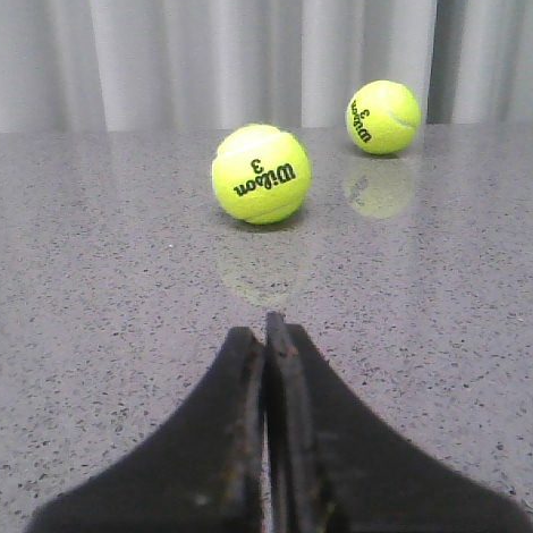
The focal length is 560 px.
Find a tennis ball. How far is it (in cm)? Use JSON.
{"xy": [260, 174], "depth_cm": 34.0}
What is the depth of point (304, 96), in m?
0.608
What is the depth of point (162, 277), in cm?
31.5
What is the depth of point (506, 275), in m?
0.311
